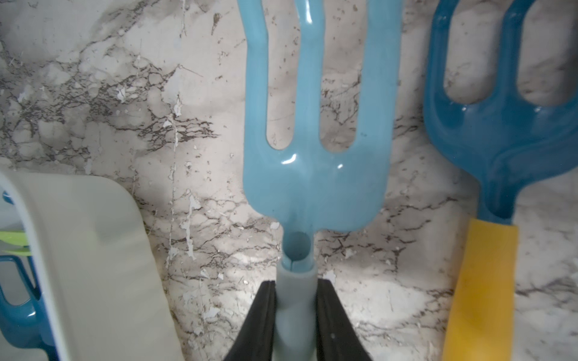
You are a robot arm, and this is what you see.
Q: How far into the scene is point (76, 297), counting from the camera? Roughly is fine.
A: The distance between the lens and point (76, 297) is 10 cm.
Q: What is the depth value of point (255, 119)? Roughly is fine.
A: Point (255, 119) sits 10 cm from the camera.
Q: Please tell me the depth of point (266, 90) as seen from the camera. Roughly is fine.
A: Point (266, 90) lies at roughly 10 cm from the camera.
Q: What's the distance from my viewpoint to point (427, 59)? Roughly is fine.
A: In camera coordinates, point (427, 59) has a depth of 11 cm.
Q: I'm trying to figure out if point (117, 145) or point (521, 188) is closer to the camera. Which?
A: Of point (117, 145) and point (521, 188), the camera is closer to point (521, 188).
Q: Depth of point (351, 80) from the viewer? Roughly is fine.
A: In this image, the depth of point (351, 80) is roughly 12 cm.
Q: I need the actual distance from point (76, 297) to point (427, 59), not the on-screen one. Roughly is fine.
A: The straight-line distance between point (76, 297) and point (427, 59) is 22 cm.
